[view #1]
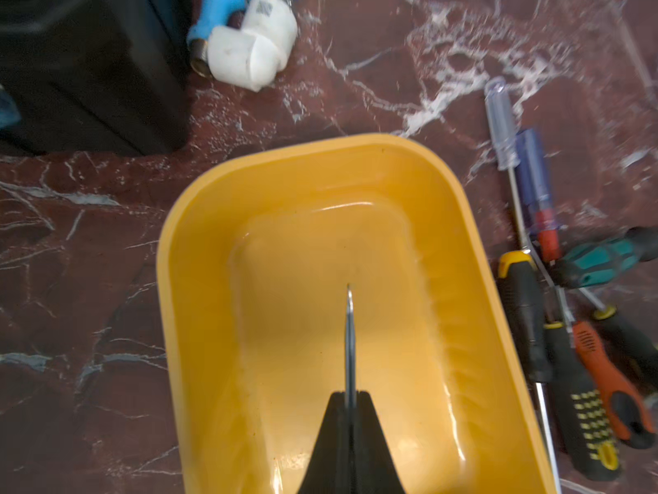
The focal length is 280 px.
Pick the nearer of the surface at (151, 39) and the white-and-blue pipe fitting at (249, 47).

I'd say the surface at (151, 39).

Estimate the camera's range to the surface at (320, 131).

I'd say 226 millimetres.

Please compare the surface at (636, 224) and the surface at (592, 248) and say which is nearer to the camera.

Going with the surface at (592, 248).

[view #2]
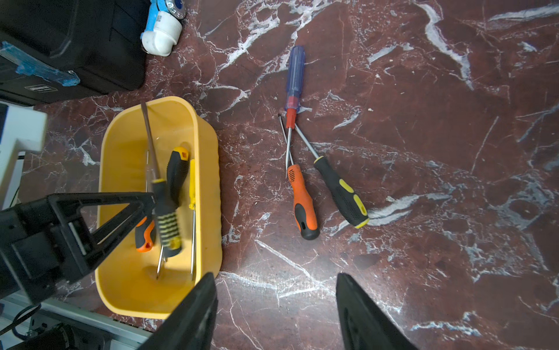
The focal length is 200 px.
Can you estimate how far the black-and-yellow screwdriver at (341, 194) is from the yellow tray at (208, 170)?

The distance is about 163 millimetres.

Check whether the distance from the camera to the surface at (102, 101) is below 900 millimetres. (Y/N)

Y

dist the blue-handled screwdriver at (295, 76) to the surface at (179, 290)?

Looks like 305 millimetres.

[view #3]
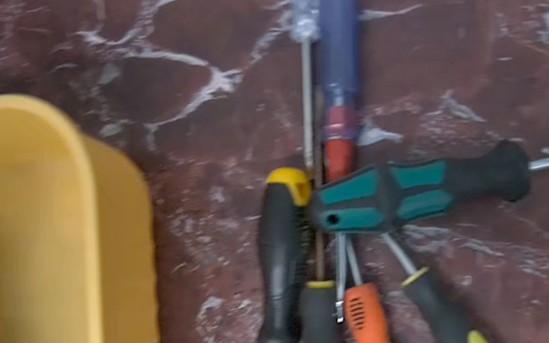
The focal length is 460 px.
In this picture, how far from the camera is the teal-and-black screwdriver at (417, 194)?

Estimated at 196 millimetres.

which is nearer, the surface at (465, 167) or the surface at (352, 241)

Closer: the surface at (465, 167)

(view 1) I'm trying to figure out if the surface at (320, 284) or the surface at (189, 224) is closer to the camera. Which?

The surface at (189, 224) sits closer.

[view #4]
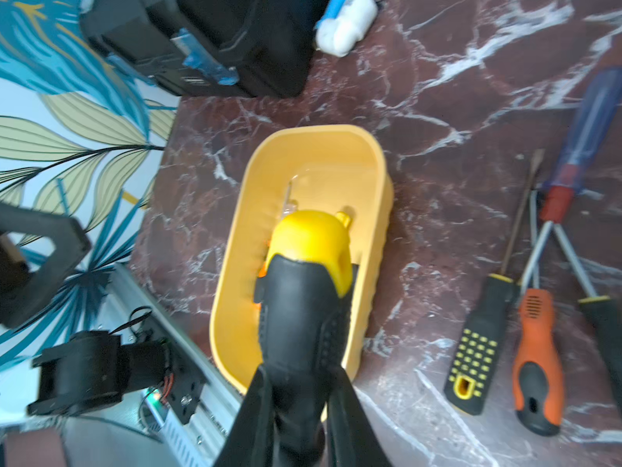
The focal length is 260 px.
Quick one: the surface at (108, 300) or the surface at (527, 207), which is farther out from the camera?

The surface at (108, 300), it's more distant.

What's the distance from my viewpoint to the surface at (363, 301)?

211 millimetres, roughly.

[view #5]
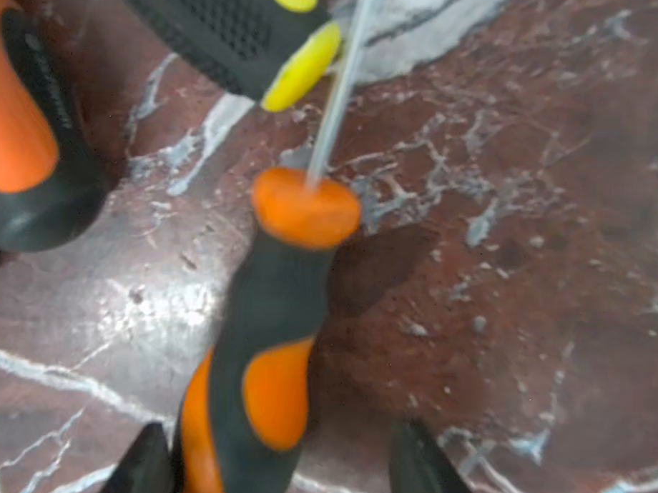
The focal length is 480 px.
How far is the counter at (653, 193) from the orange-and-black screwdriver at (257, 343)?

80 millimetres

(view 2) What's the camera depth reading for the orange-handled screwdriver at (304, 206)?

About 224 millimetres from the camera.

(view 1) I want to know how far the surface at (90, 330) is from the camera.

It's roughly 194 millimetres from the lens.

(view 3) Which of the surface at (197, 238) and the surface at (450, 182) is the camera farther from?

The surface at (197, 238) is further away.

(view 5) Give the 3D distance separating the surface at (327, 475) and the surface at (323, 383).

The distance is about 22 millimetres.

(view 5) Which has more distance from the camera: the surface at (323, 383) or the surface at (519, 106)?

That's the surface at (323, 383).

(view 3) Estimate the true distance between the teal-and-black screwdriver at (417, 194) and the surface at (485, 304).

It comes to 66 millimetres.

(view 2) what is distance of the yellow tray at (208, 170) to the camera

Estimated at 250 millimetres.

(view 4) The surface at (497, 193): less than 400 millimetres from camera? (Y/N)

Y

